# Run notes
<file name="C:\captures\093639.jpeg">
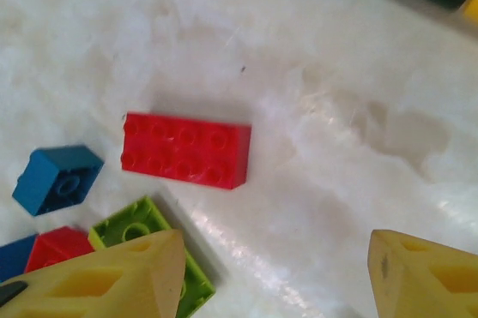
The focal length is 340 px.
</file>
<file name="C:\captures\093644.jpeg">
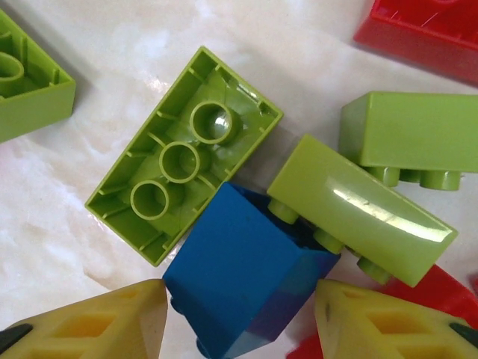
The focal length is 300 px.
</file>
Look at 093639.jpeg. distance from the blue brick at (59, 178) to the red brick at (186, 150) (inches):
3.0
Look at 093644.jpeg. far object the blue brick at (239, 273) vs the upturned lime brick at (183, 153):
upturned lime brick
